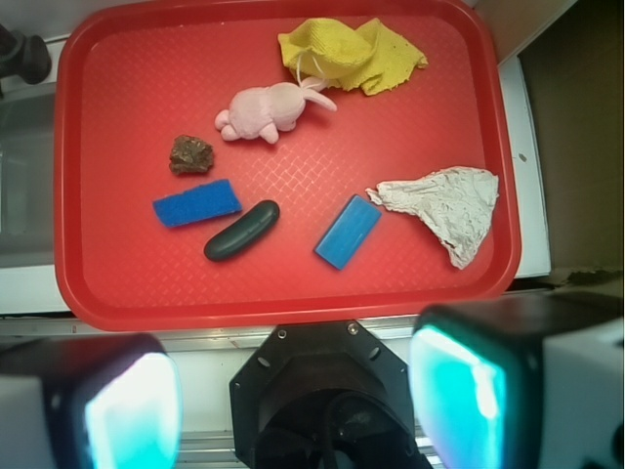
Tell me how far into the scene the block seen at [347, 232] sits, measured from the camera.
26.9 cm.
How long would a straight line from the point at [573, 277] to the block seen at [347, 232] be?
20.7 cm.
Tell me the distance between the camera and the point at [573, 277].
26.6 cm.
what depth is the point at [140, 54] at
29.4 cm.
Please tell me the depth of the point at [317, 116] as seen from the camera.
29.0 cm.
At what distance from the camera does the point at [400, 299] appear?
27.2 cm.
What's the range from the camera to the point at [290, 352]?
26.0 cm.
